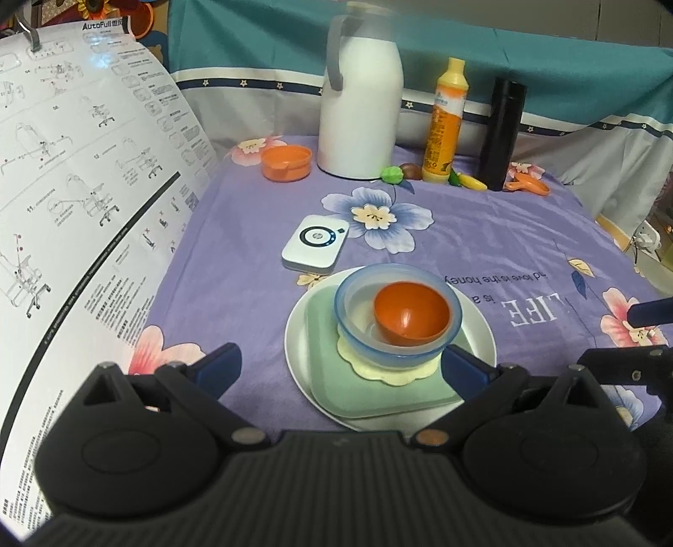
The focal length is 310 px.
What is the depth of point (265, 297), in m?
0.320
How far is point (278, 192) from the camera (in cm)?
49.1
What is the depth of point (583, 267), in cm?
39.5
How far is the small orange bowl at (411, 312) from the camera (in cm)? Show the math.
Real size ≈ 6.6 cm
Edges: (373, 315), (451, 311)
Size in the image = √((451 − 373)² + (315 − 311)²) = 78 px
Distance = focal length × real size ÷ size in the image = 310 × 6.6 ÷ 78 = 26.2 cm
